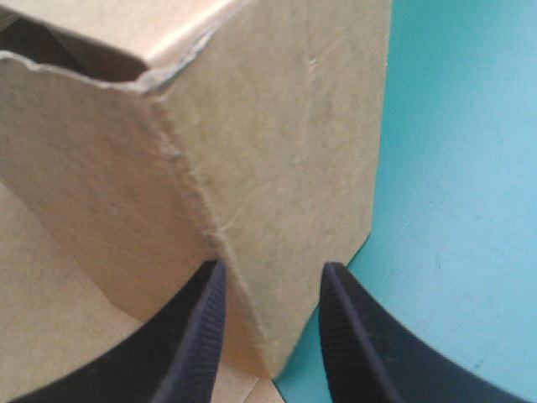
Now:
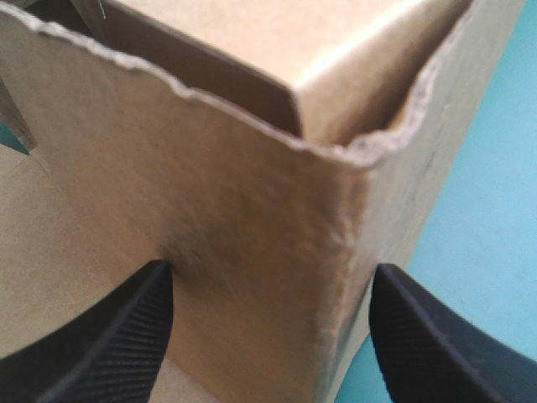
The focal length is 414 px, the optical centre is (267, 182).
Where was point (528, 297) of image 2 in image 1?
[486, 233]
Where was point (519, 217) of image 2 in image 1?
[475, 162]
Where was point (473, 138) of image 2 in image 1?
[429, 95]
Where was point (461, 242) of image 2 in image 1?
[423, 191]
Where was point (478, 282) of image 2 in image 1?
[440, 226]
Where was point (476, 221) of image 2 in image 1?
[435, 171]
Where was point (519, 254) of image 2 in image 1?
[476, 196]
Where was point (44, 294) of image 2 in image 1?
[50, 287]
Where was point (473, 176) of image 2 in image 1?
[431, 131]
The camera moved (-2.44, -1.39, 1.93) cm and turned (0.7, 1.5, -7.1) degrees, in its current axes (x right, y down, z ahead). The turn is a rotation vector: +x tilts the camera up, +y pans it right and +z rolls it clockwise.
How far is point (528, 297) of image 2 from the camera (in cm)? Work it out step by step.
Same point in image 1: (486, 233)
Lens distortion: small
Without the rotation = (486, 233) rotated by (-0.7, -1.5, 7.1) degrees = (465, 263)
Shift in x = 465 - 528 = -63 px
Pixels from centre = 465 - 267 = 198 px
Depth = (focal length · move right - pixels from centre · move ahead) / shift = (414 · (-2.44) - 198 · 1.93) / (-63) = (-1010.16 - 382.14) / (-63) = -1392.3 / (-63) = 22.1 cm
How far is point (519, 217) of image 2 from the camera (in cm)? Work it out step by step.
Same point in image 1: (475, 162)
Lens distortion: small
Without the rotation = (475, 162) rotated by (-0.7, -1.5, 7.1) degrees = (462, 192)
Shift in x = 462 - 519 = -57 px
Pixels from centre = 462 - 267 = 195 px
Depth = (focal length · move right - pixels from centre · move ahead) / shift = (414 · (-2.44) - 195 · 1.93) / (-57) = (-1010.16 - 376.35) / (-57) = -1386.51 / (-57) = 24.3 cm
